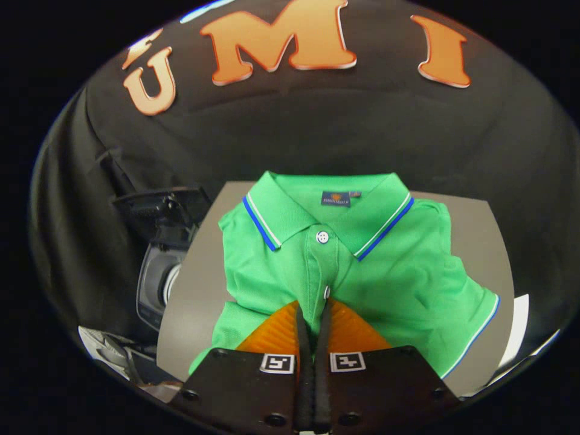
The camera is separated from the grey counter located at <194, 289> by 19 cm.
Relative to the camera, the green polo shirt located at <345, 266> sits at a depth of 15 cm.
Of the washing machine located at <161, 266> and the spot at pixel <307, 154>, the one with the larger depth is the spot at pixel <307, 154>.
